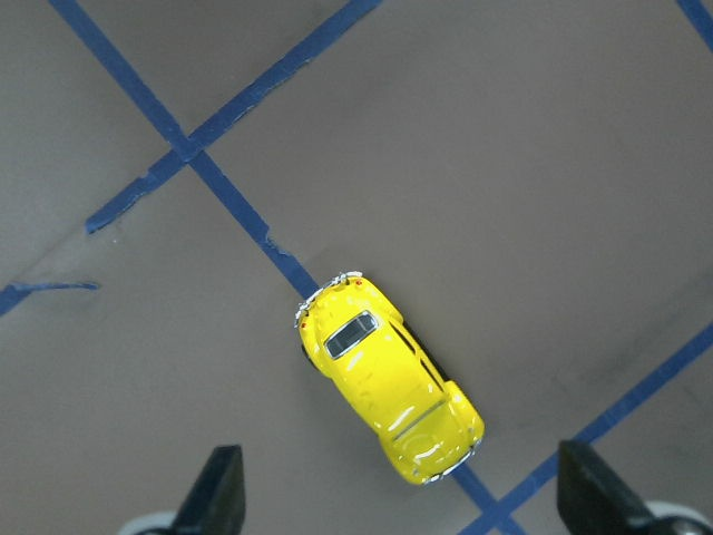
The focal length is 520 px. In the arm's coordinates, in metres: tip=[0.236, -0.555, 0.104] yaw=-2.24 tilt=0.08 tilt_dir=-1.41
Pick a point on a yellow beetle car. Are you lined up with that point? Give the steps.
Yellow beetle car: at (358, 340)
Spot straight below the gripper: (378, 394)
Gap right in the image ≈ -0.007 m
Gap up in the image ≈ 0.024 m
Image right, in the arm's axes = (cos(yaw), sin(yaw)) = (cos(-2.24), sin(-2.24)) = (-0.620, -0.784)
Image up, in the arm's axes = (-sin(yaw), cos(yaw)) = (0.784, -0.620)
Move = gap right * image right + gap up * image up = -0.007 * (-0.620, -0.784) + 0.024 * (0.784, -0.620) = (0.023, -0.009) m
Goal = tip + move = (0.236, -0.555) + (0.023, -0.009) = (0.259, -0.564) m
Length of the move = sqrt(0.023^2 + (-0.009)^2) = 0.025 m
Lined up (within 0.02 m)? 0.025 >= 0.02, so no
